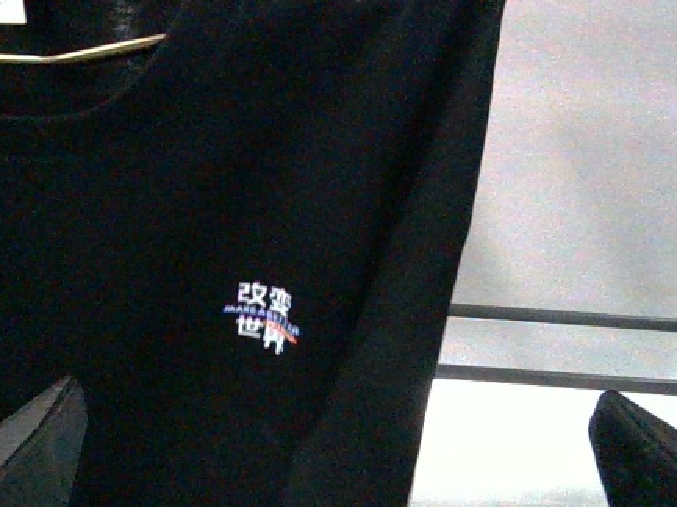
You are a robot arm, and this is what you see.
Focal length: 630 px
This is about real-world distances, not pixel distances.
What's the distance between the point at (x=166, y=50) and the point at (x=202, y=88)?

1.9 centimeters

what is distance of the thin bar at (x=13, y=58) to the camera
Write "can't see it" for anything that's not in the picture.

22.7 centimeters

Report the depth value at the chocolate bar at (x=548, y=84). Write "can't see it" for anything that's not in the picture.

can't see it

